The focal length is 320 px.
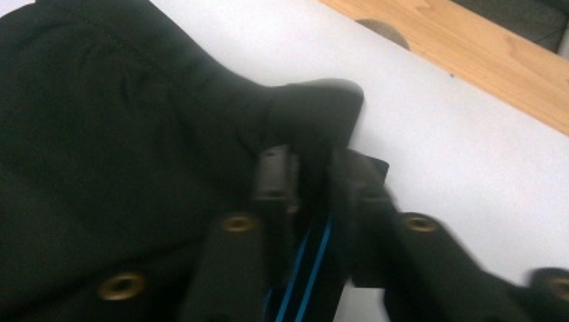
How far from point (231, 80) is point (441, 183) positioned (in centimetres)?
11.3

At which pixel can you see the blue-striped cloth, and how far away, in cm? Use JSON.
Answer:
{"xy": [97, 128], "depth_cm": 12.8}

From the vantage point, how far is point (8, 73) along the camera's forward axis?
134 mm

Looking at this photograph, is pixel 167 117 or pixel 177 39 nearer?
pixel 167 117

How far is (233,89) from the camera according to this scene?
14.8 cm

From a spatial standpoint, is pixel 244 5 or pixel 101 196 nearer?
pixel 101 196

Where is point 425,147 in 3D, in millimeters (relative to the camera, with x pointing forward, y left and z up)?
(166, -72, 7)

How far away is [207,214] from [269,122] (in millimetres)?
46

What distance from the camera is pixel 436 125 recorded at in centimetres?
17.3

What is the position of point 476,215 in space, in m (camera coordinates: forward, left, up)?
(0.153, -0.090, -0.026)

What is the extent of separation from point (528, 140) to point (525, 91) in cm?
7.2

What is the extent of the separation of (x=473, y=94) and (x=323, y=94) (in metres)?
0.10

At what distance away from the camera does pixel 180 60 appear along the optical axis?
15.2 cm

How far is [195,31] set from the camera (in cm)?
17.2

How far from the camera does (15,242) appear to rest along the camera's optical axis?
9.8 centimetres

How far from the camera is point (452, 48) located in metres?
0.24

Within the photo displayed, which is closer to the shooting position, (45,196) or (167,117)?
(45,196)

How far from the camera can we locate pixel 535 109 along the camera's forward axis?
22.6 cm
